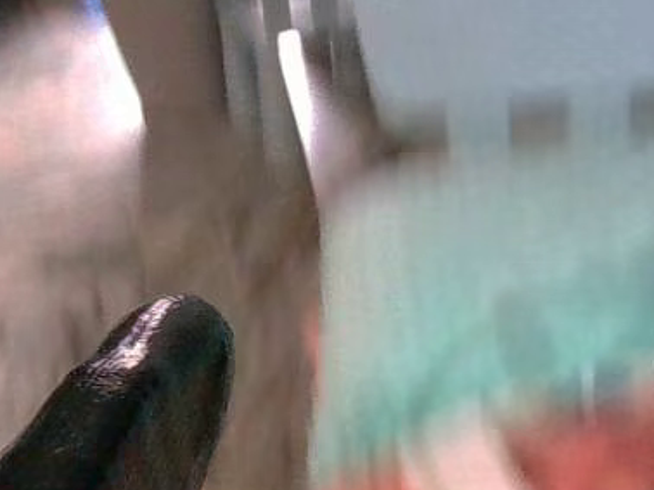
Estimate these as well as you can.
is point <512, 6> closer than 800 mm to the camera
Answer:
yes
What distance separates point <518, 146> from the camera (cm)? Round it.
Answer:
Close to 55 cm.
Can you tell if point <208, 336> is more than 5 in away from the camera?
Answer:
no
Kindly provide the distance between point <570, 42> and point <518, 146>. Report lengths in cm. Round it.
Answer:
About 9 cm, straight-line.
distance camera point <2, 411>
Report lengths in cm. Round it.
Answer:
Looks like 102 cm.
